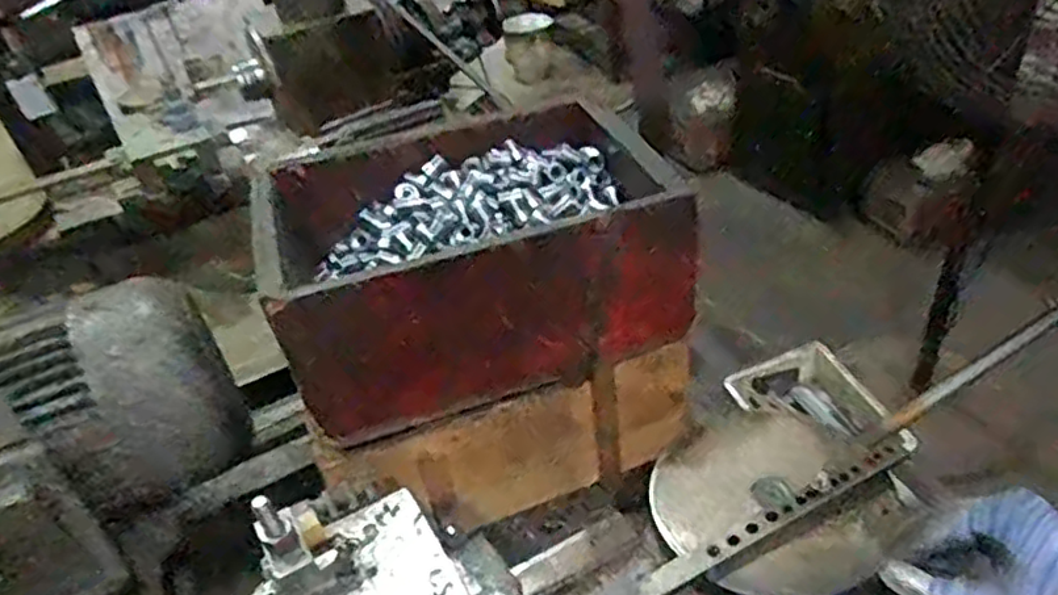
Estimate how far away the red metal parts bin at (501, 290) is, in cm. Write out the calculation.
Opposite edges: (261, 310), (698, 203)
Real size ~ 42.0 cm
Apparent size = sqrt((698 - 261)**2 + (310 - 203)**2) = 450 px
Focal length ~ 780 px
Distance = focal length * real size / apparent size = 780 * 42.0 / 450 = 72.8 cm
